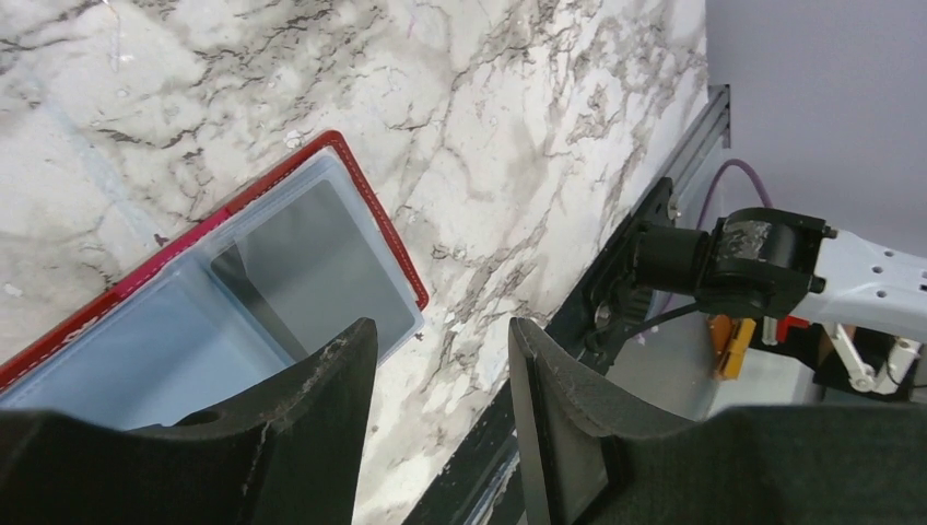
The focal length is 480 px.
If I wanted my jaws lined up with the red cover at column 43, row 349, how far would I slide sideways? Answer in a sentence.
Centering the tool tip on the red cover at column 43, row 349 calls for a sideways translation of 11.7 cm left.
